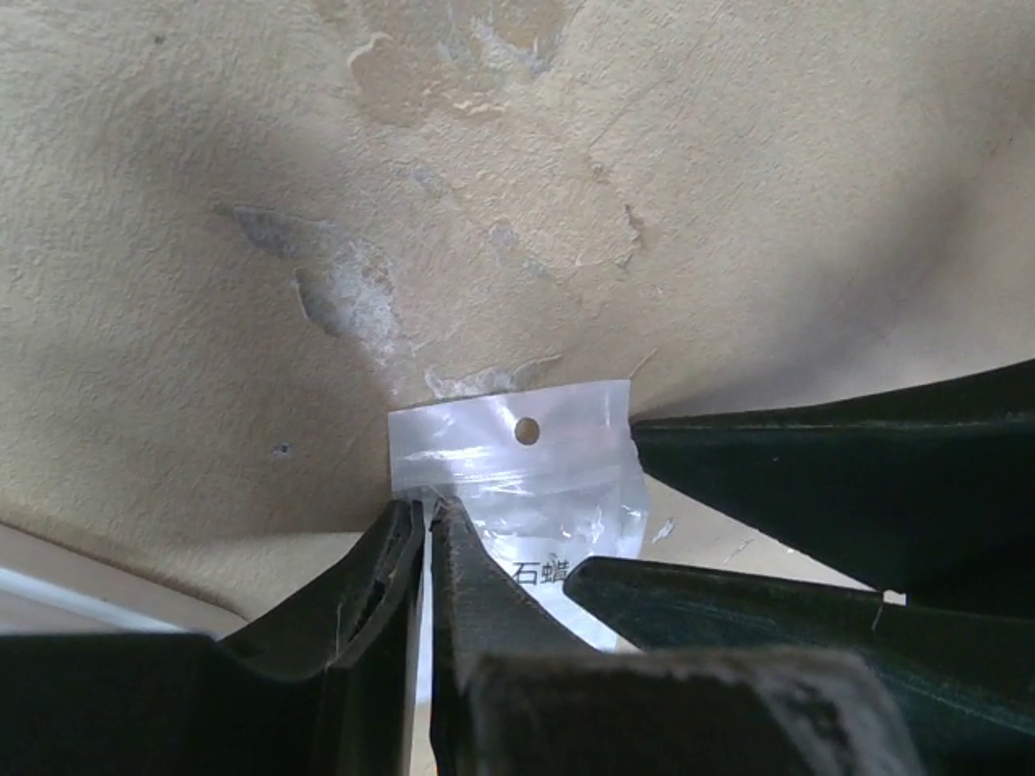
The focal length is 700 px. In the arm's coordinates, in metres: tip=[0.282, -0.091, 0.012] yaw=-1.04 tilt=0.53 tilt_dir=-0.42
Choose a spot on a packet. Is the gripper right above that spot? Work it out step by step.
Packet: pixel (531, 453)
Spot straight below the gripper: (420, 501)
Error right in the image ≈ 0.026 m
Error up in the image ≈ 0.005 m
Image right, in the arm's axes = (cos(yaw), sin(yaw)) = (cos(-1.04), sin(-1.04)) = (0.506, -0.862)
Image up, in the arm's axes = (-sin(yaw), cos(yaw)) = (0.862, 0.506)
Move = error right × image right + error up × image up = 0.026 × (0.506, -0.862) + 0.005 × (0.862, 0.506) = (0.017, -0.020) m
New position = tip + move = (0.282, -0.091) + (0.017, -0.020) = (0.299, -0.111) m
Distance to move = √(0.017² + (-0.020)²) = 0.026 m
Lined up (within 0.02 m)? 0.026 ≥ 0.02, so no
